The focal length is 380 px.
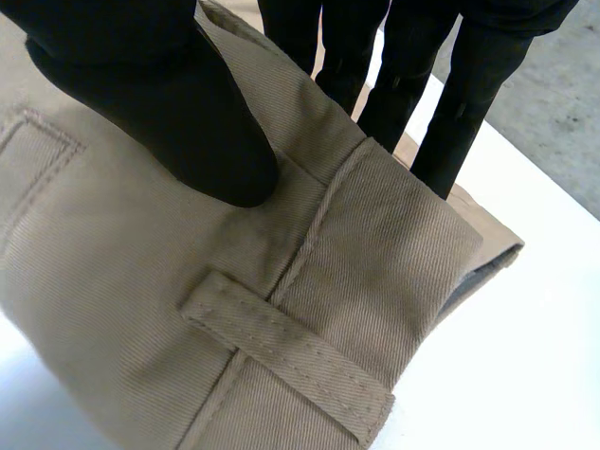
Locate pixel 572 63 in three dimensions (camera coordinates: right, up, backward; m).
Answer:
(0.384, 0.228, -0.520)

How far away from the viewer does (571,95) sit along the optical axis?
1.742 feet

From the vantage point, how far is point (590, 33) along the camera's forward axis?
50.1cm

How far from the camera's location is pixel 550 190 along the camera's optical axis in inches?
20.80

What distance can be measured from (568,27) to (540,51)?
4.0 centimetres

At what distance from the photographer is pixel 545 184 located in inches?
21.20

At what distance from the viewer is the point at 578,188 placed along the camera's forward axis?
0.55 meters

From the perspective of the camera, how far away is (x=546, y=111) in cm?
55.4

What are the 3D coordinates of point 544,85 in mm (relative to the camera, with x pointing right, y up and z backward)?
(362, 207, -548)

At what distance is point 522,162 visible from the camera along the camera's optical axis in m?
0.56

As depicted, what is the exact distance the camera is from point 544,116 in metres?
0.56

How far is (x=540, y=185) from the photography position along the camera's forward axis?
1.739ft

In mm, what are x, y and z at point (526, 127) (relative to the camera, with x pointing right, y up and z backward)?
(353, 152, -577)

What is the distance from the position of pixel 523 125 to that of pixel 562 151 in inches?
2.64
